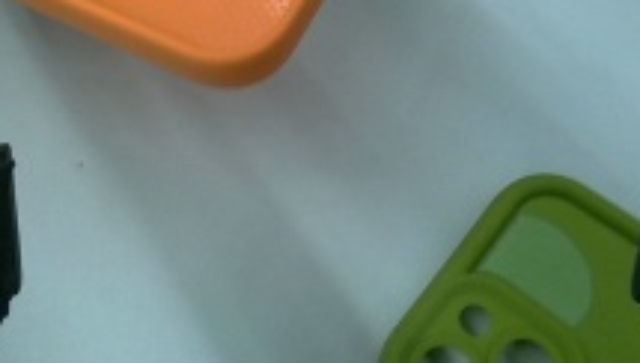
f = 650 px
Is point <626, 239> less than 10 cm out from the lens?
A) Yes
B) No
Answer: B) No
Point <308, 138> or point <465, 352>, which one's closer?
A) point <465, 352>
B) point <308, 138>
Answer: A) point <465, 352>
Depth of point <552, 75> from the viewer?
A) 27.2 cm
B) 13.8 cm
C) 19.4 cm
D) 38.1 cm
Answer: C) 19.4 cm
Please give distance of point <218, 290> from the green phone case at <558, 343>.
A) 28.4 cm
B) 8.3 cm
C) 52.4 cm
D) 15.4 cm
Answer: B) 8.3 cm
